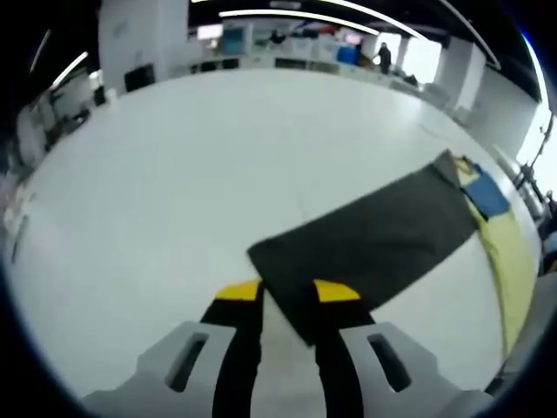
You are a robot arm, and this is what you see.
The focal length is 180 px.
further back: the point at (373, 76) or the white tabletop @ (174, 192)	The point at (373, 76)
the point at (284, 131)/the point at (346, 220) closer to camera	The point at (346, 220)
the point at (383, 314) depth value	4.2 inches
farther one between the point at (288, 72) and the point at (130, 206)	The point at (288, 72)
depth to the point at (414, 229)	6.3 inches
